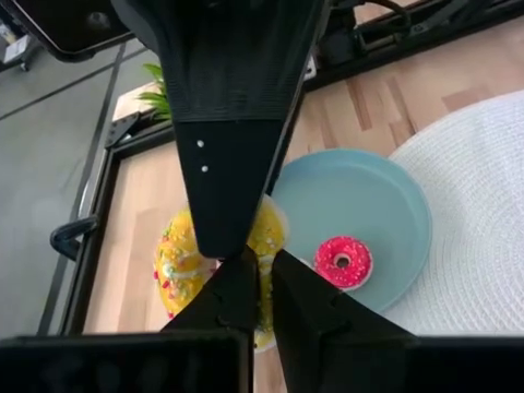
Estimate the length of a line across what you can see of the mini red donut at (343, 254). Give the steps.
Real size ≈ 4.9 cm
Edges: (319, 247), (369, 276)
Size in the image = √((369 − 319)² + (276 − 247)²) = 58 px
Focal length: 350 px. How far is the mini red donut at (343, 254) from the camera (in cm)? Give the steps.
Depth = focal length × real size ÷ size in the image = 350 × 4.9 ÷ 58 = 29.6 cm
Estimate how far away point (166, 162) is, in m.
0.517
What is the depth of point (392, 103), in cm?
39.8
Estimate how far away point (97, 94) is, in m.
2.614
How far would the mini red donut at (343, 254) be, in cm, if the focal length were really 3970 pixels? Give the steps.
Depth = focal length × real size ÷ size in the image = 3970 × 4.9 ÷ 58 = 335.4 cm
